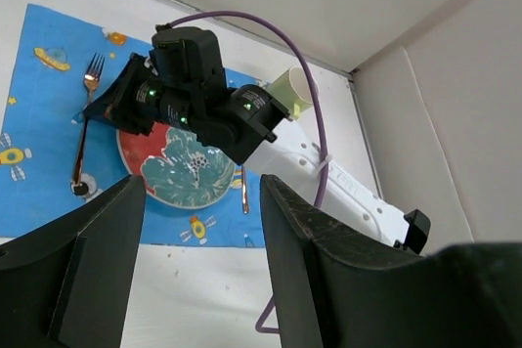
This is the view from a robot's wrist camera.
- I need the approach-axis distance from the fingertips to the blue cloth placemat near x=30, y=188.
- 17.6 centimetres
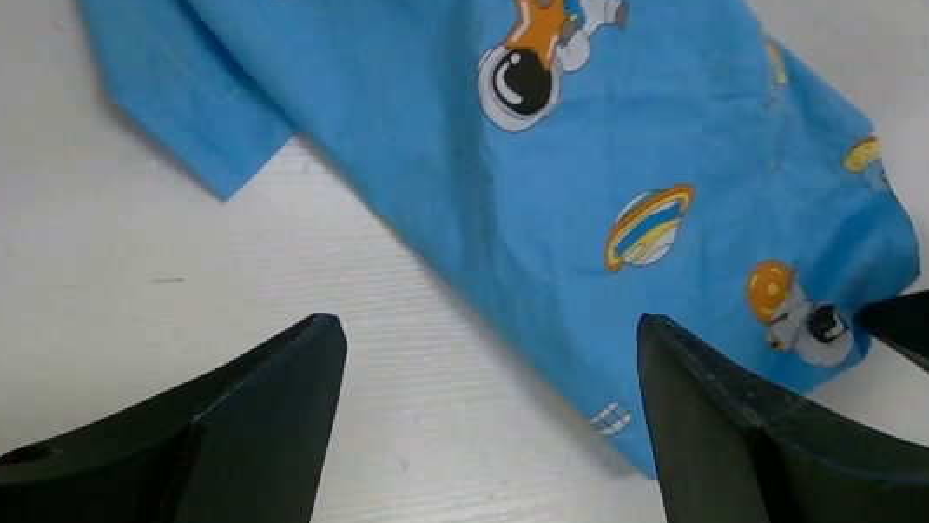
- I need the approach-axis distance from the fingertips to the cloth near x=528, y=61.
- 15.1 centimetres
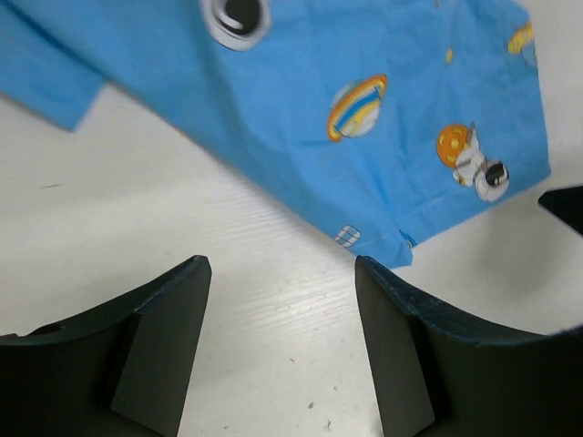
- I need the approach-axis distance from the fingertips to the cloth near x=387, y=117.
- 14.3 centimetres
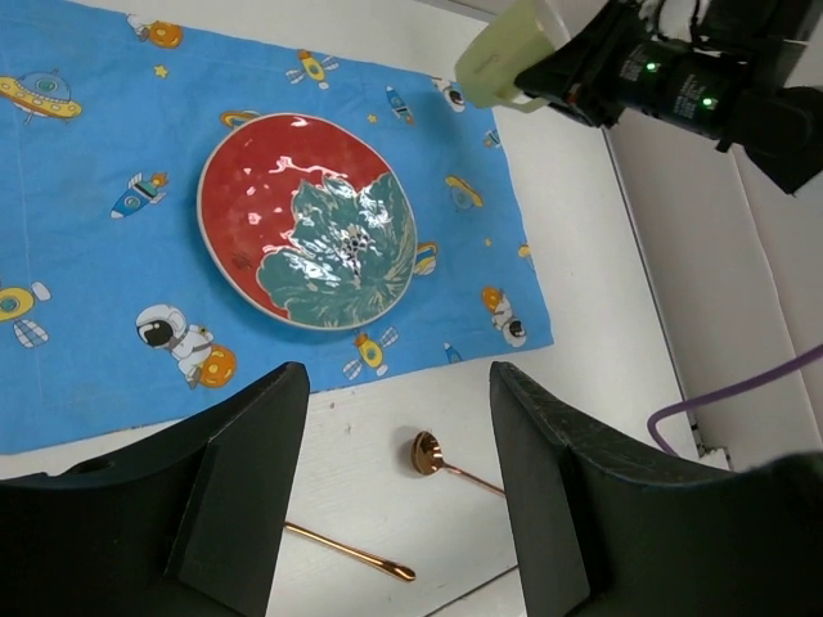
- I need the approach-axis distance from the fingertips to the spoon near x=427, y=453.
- 11.8 centimetres
